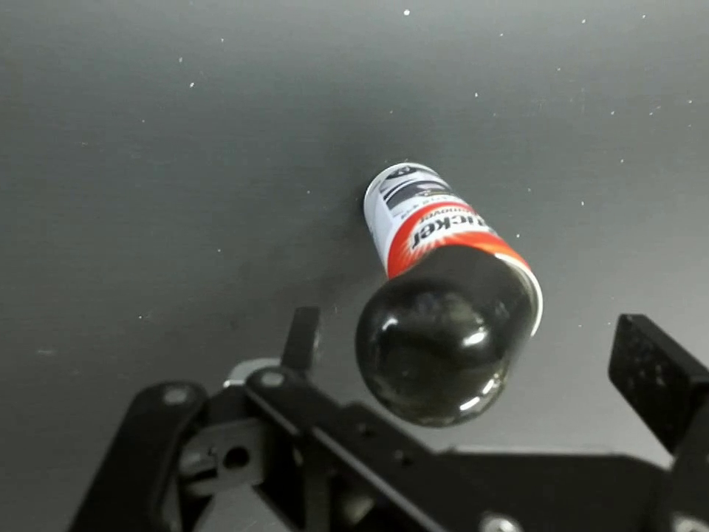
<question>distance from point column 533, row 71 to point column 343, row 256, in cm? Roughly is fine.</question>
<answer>around 16 cm</answer>
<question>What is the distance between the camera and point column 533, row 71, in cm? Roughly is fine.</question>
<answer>around 31 cm</answer>
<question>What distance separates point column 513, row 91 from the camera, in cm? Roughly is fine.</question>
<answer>around 31 cm</answer>
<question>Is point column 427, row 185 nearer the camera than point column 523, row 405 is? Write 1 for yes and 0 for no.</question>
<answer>1</answer>
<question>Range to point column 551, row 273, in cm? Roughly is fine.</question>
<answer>around 36 cm</answer>
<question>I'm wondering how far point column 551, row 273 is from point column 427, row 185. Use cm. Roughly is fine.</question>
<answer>around 14 cm</answer>
